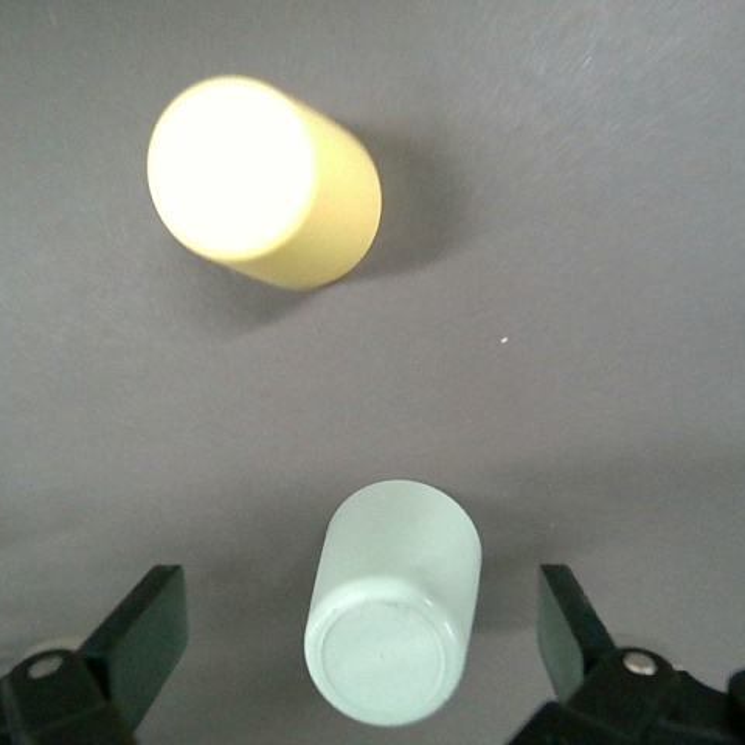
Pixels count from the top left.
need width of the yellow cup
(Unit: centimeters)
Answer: 5.7 cm
